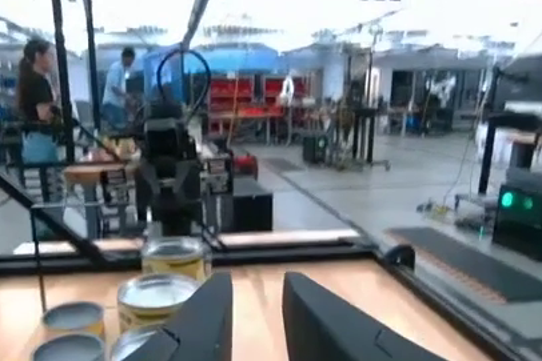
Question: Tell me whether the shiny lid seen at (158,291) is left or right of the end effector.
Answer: left

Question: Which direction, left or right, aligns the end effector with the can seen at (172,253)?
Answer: left

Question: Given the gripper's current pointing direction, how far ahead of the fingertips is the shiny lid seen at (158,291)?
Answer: 223 mm

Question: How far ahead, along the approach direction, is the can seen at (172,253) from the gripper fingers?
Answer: 315 mm

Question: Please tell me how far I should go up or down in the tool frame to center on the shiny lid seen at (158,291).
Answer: down by 124 mm

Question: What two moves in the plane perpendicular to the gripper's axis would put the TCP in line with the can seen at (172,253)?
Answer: left by 66 mm and down by 132 mm

